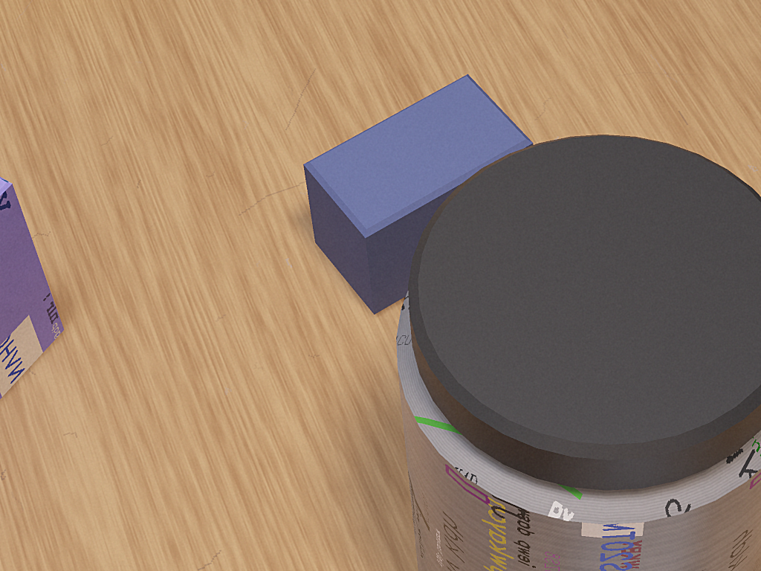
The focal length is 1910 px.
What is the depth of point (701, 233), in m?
0.363
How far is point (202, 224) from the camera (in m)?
0.516
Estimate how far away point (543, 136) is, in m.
0.526
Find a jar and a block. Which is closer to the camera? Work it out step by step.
Jar: at (586, 364), depth: about 34.7 cm
Block: at (401, 184), depth: about 47.4 cm
Comparison: 34.7 < 47.4
Answer: jar
